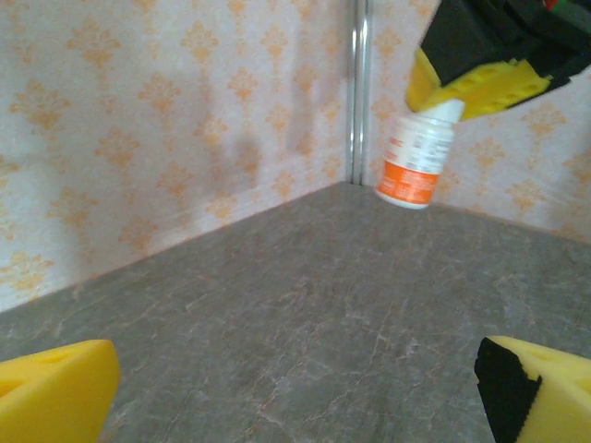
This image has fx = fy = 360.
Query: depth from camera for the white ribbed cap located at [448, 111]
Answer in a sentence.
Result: The distance from the camera to the white ribbed cap located at [448, 111] is 24 cm.
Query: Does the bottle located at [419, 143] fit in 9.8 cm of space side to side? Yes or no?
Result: yes
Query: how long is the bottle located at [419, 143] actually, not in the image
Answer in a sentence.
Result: The longest visible dimension of the bottle located at [419, 143] is 7 cm.
